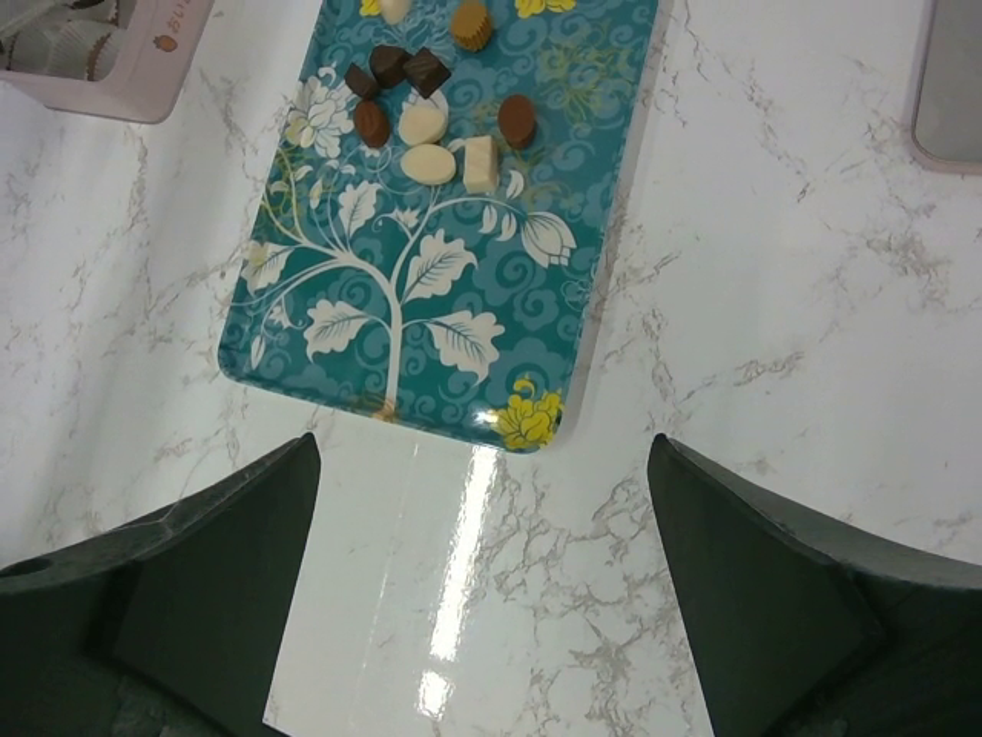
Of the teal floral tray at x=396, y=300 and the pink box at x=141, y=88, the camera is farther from the pink box.
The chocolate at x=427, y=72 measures 2.8 centimetres across.
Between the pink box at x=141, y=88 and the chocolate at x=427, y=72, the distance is 26.3 centimetres.
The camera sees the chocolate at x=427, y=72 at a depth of 42.7 centimetres.
